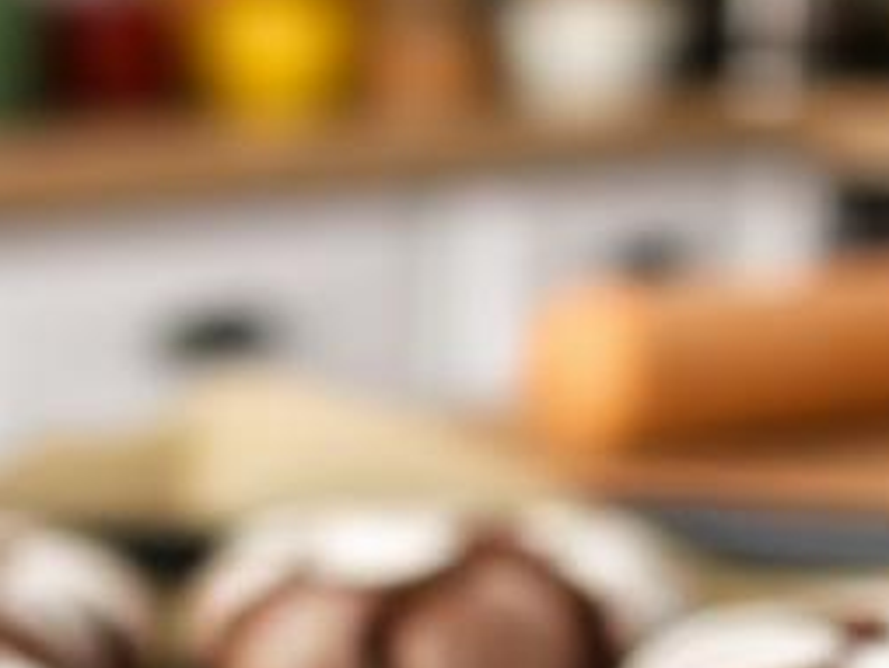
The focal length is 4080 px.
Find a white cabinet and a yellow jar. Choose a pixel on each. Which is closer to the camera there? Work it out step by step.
White cabinet: pixel (141, 313), depth ≈ 211.1 cm
Yellow jar: pixel (274, 47), depth ≈ 241.9 cm
Comparison: 211.1 < 241.9
Answer: white cabinet
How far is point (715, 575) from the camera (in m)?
1.542
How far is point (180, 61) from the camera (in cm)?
253.6
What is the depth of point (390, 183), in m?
2.228
